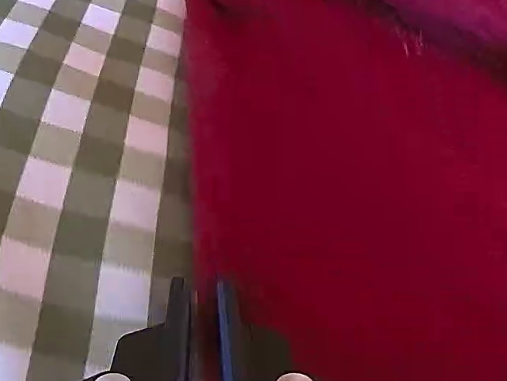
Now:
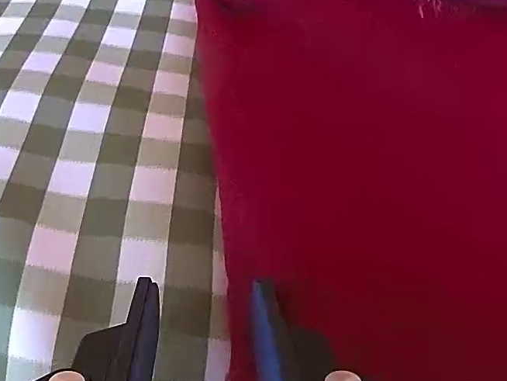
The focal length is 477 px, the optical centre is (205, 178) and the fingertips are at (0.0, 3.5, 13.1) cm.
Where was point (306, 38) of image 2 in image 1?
[295, 55]
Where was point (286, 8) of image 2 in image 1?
[279, 21]
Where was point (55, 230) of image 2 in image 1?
[24, 245]
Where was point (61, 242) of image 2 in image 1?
[31, 260]
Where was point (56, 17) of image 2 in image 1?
out of view
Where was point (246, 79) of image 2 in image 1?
[234, 89]
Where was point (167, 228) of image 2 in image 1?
[149, 258]
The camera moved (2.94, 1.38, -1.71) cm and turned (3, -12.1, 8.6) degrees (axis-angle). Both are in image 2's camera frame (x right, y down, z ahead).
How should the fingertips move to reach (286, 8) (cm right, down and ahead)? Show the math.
Same point in image 1: (279, 21)
Lens distortion: noticeable, but triangulation still works here
With the camera's turn undone = (279, 21) rotated by (-3, 12.1, -8.6) degrees = (361, 24)
Shift in x = 361 - 286 = 75 px
Pixels from centre = 361 - 205 = 156 px
Depth = (focal length * move right - pixels from centre * move ahead) / shift = (477 * 2.94 - 156 * (-1.71)) / 75 = (1402.38 - (-266.76)) / 75 = 1669.14 / 75 = 22.3 cm
Right of the camera ≈ 4.0 cm
Down from the camera ≈ -8.4 cm
From the fingertips = (right, down, depth) - fingertips = (4.0, -8.4, 22.3) - (0.0, 3.5, 13.1) = (4.0, -11.9, 9.2) cm
Between the fingers? no
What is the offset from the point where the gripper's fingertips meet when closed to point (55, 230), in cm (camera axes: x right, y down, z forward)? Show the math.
Same point in image 1: (24, 245)
Lens distortion: noticeable, but triangulation still works here
With the camera's turn undone = (24, 245) rotated by (-3, 12.1, -8.6) degrees = (144, 284)
Shift in x = 144 - 55 = 89 px
Pixels from centre = 144 - 205 = -61 px
Depth = (focal length * move right - pixels from centre * move ahead) / shift = (477 * 2.94 - (-61) * (-1.71)) / 89 = (1402.38 - 104.31) / 89 = 1298.07 / 89 = 14.6 cm
Right of the camera ≈ -4.8 cm
Down from the camera ≈ 1.7 cm
From the fingertips = (right, down, depth) - fingertips = (-4.8, 1.7, 14.6) - (0.0, 3.5, 13.1) = (-4.8, -1.8, 1.5) cm
Between the fingers? no
